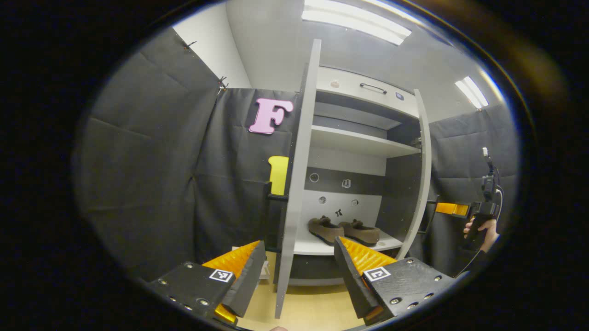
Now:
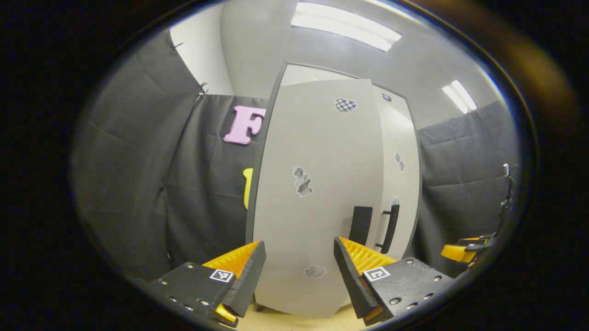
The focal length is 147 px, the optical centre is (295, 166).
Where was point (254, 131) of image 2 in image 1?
[277, 122]
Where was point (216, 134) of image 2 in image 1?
[241, 125]
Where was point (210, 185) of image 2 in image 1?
[238, 173]
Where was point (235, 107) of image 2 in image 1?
[258, 100]
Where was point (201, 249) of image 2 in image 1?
[227, 235]
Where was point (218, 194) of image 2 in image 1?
[245, 181]
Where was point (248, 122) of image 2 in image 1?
[271, 113]
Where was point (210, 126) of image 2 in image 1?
[235, 118]
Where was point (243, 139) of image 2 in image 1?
[267, 129]
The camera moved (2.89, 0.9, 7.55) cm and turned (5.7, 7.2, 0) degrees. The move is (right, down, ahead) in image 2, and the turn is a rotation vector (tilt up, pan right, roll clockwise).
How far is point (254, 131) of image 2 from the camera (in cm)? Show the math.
Same point in image 1: (277, 122)
Lens distortion: too large to triangulate
Estimated depth ≈ 100.7 cm
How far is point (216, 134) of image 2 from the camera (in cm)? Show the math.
Same point in image 1: (241, 125)
Lens distortion: too large to triangulate
Estimated depth ≈ 91.7 cm
